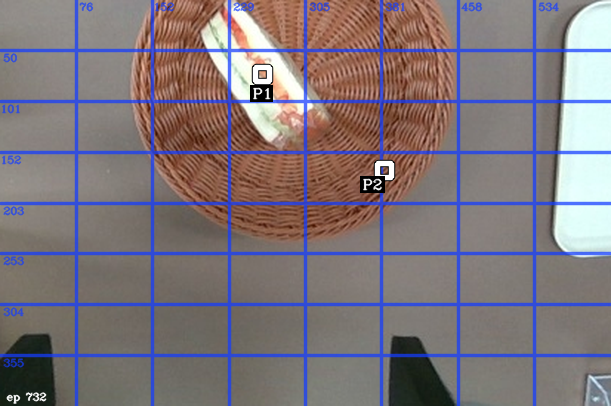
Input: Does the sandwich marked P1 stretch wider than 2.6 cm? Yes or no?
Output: Yes.
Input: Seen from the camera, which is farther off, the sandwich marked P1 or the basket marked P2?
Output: basket
